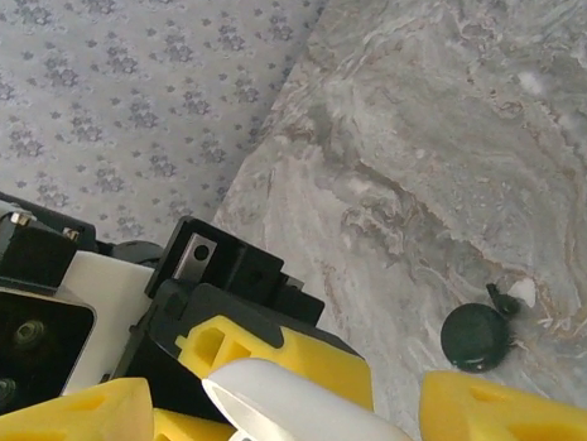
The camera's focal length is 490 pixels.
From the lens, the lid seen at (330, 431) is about 88 mm away.
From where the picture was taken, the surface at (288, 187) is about 655 mm away.
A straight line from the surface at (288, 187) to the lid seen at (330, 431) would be 573 mm long.
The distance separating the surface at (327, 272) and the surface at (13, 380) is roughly 407 mm.
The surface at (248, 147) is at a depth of 854 mm.
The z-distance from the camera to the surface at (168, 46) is 739 mm.
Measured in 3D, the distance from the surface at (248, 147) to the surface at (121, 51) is 255 mm.
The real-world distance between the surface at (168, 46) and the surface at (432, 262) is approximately 533 mm.
